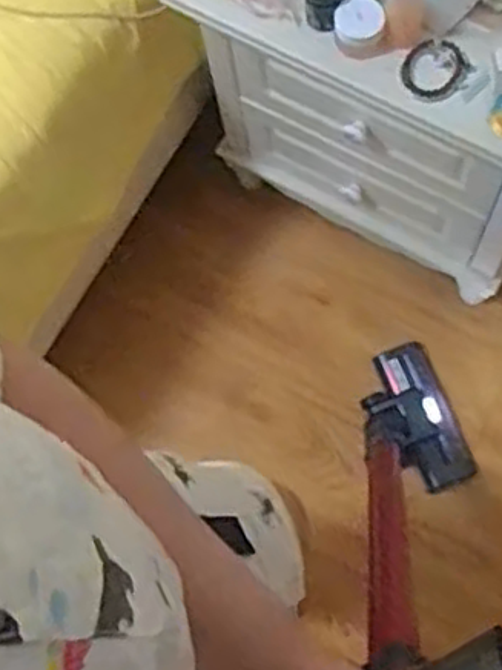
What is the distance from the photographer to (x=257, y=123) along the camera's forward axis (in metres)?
1.282

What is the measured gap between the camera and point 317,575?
1.353 meters

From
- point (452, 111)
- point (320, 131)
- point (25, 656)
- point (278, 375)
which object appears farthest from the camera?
point (278, 375)

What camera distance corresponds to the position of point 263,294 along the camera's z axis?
58.96 inches

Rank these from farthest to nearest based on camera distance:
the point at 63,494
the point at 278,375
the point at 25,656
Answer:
1. the point at 278,375
2. the point at 63,494
3. the point at 25,656

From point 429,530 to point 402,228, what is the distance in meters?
0.458

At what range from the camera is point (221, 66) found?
3.982ft

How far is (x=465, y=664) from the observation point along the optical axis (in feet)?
1.920

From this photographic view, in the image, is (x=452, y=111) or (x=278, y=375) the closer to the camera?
(x=452, y=111)

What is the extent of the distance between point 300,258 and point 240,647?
1.093m

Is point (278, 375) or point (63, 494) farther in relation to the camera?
point (278, 375)

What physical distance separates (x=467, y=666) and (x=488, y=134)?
1.892 feet

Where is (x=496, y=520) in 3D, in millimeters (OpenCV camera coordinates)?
(366, 273, 1348)

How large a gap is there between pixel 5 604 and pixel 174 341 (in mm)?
1246

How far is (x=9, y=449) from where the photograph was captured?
0.267m

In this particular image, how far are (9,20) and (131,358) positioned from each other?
0.571m

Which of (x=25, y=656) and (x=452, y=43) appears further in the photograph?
(x=452, y=43)

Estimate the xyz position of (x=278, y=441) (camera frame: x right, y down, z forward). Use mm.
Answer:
(46, 162, 1426)

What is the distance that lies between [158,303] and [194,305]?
0.056m

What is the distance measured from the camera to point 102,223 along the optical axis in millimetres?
1238

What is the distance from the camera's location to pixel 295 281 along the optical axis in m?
1.498

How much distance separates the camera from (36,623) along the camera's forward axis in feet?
0.802

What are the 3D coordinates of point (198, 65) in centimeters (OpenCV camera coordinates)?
(-7.4, -38.7, 129.1)
